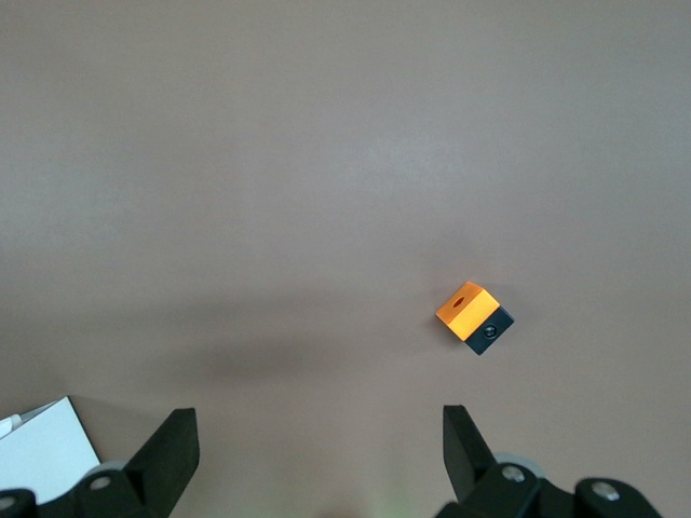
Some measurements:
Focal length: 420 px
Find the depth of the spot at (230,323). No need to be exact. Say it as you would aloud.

Sixty-four centimetres.

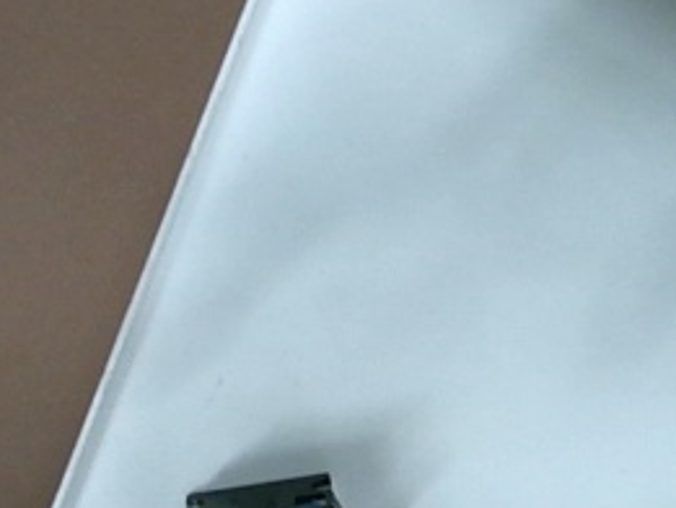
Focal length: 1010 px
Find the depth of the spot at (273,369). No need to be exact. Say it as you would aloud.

Twenty-two centimetres.

